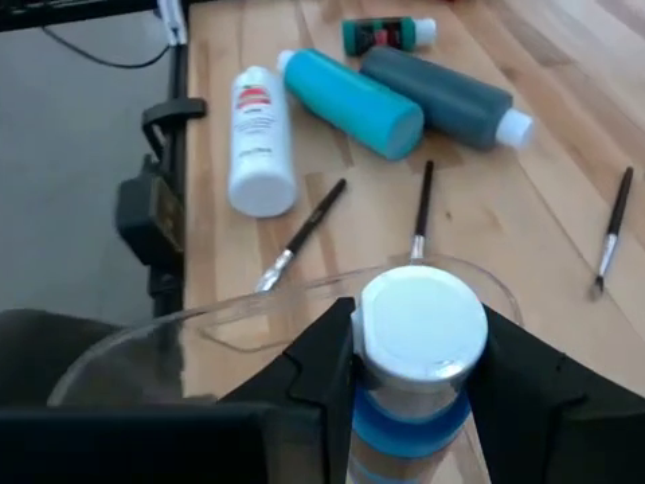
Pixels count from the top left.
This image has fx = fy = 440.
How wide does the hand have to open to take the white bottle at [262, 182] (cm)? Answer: 4.4cm
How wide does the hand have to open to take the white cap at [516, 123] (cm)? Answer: 2.5cm
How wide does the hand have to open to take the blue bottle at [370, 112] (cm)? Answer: 4.7cm
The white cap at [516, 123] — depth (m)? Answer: 0.343m
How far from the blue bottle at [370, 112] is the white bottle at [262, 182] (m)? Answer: 0.108m
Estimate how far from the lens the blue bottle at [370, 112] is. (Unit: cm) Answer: 35.1cm
